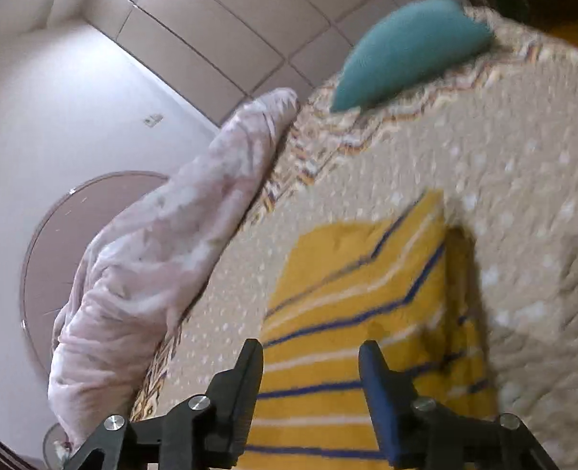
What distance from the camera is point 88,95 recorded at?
1.63m

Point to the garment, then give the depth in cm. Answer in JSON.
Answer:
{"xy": [352, 323], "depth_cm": 17.7}

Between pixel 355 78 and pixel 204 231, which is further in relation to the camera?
pixel 204 231

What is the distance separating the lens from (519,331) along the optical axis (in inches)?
5.57

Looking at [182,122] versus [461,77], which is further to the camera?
[182,122]

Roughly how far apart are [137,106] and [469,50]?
86.76 inches

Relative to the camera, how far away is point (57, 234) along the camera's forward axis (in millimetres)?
1237

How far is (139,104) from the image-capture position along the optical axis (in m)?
1.91

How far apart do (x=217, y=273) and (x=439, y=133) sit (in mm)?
535

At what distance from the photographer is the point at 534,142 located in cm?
21.6

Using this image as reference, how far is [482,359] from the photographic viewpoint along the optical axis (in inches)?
5.11

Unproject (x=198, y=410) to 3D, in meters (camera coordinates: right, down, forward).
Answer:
(-0.026, 0.048, 0.069)

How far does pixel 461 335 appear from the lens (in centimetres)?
14.2

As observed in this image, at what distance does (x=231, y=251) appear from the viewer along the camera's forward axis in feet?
2.25

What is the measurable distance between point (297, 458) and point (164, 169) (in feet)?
6.70

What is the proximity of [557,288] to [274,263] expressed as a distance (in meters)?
0.41

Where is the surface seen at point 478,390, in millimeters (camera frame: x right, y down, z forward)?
(105, 83, 120)

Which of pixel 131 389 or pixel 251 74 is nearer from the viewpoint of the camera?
pixel 131 389
